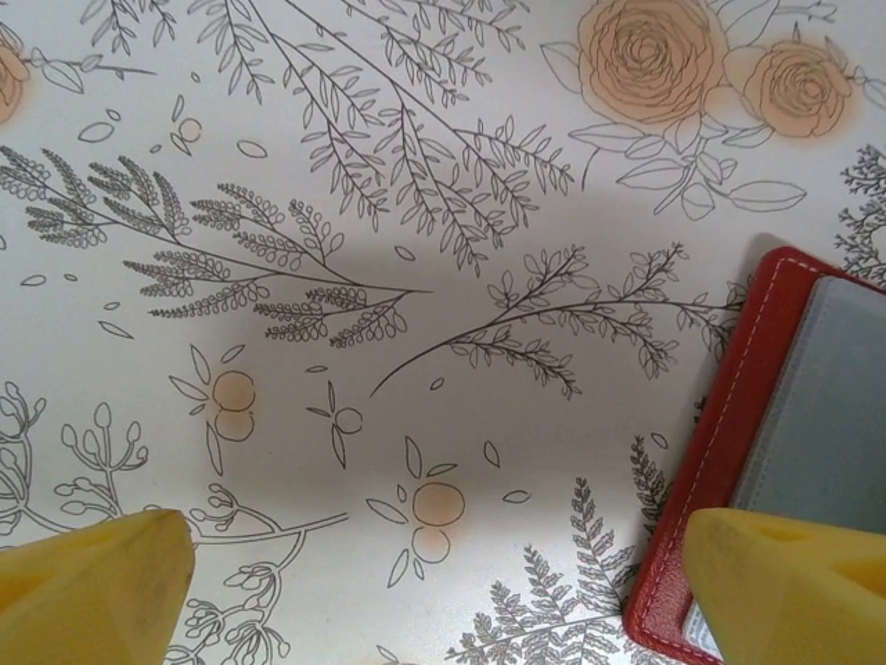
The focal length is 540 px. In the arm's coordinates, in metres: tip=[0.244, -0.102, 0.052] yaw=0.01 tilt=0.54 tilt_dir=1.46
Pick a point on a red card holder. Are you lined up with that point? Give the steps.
Red card holder: pixel (659, 601)
Spot straight below the gripper: (446, 485)
Error right in the image ≈ 0.052 m
Error up in the image ≈ -0.029 m
Image right, in the arm's axes = (cos(yaw), sin(yaw)) = (cos(0.01), sin(0.01)) = (1.000, 0.010)
Image up, in the arm's axes = (-sin(yaw), cos(yaw)) = (-0.010, 1.000)
Move = error right * image right + error up * image up = 0.052 * (1.000, 0.010) + (-0.029) * (-0.010, 1.000) = (0.052, -0.028) m
Target = tip + move = (0.244, -0.102) + (0.052, -0.028) = (0.296, -0.130) m
Distance to move = sqrt(0.052^2 + (-0.028)^2) = 0.059 m
Lined up (within 0.02 m)? 0.059 >= 0.02, so no
